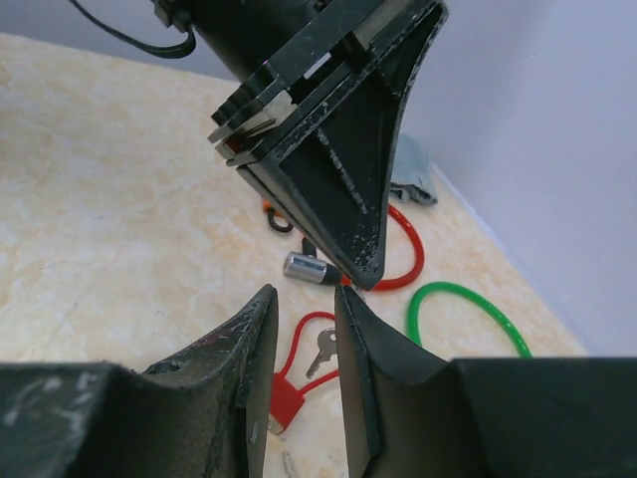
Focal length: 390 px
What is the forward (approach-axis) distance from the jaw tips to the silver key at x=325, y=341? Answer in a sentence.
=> The fingertips would draw level with the silver key at x=325, y=341 after a forward move of 87mm.
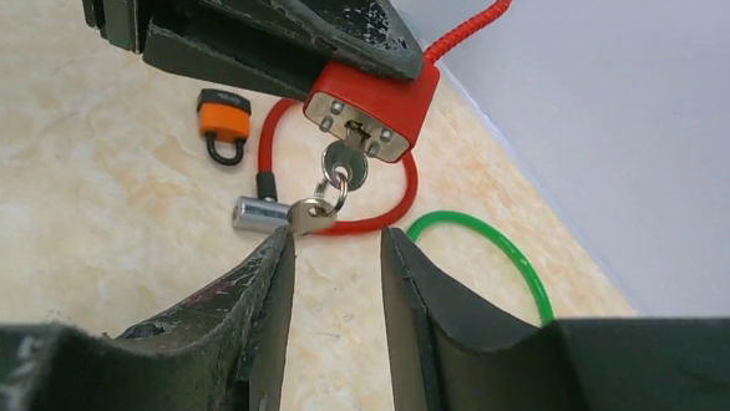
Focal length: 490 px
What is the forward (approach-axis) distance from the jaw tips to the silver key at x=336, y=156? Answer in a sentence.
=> The fingertips would draw level with the silver key at x=336, y=156 after a forward move of 12mm.
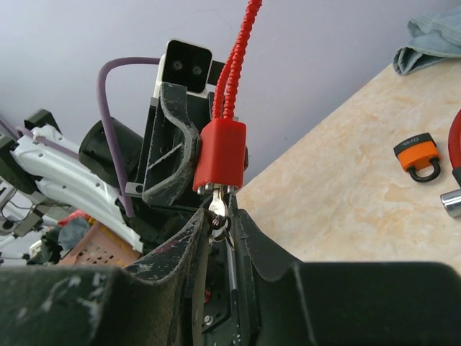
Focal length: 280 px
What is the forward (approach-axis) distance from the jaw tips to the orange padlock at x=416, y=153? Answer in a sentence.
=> The fingertips would draw level with the orange padlock at x=416, y=153 after a forward move of 165mm.
